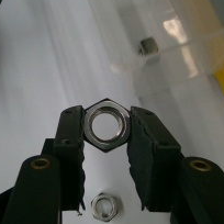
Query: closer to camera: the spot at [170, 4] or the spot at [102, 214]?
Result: The spot at [102, 214]
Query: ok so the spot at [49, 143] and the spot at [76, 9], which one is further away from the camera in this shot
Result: The spot at [76, 9]
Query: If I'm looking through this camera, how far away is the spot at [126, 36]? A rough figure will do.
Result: 248 mm
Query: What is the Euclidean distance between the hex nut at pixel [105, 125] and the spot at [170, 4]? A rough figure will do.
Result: 145 mm
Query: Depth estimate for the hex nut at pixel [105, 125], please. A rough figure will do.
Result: 226 mm
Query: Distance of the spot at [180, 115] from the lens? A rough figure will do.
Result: 229 mm
